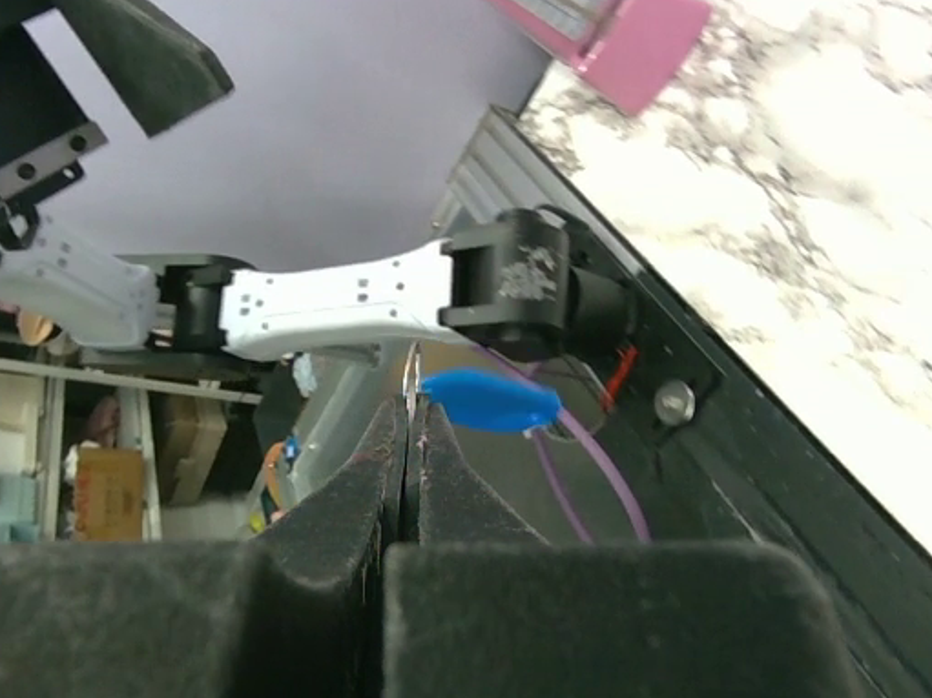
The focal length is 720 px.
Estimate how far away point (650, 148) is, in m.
0.541
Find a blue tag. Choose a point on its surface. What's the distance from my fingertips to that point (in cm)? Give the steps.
Where the fingertips would meet: pixel (415, 421), depth ≈ 14.9 cm
Blue tag: pixel (482, 400), depth ≈ 16.0 cm
Ahead = object depth − fingertip depth = 16.0 − 14.9 = 1.1 cm
Right of the fingertips ≈ 1.4 cm
Down from the fingertips ≈ -0.3 cm
Straight-line distance = √(ahead² + right² + down²) = √(1.1² + 1.4² + (-0.3)²) = 1.8 cm
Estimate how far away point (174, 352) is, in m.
0.539
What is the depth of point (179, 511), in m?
2.743
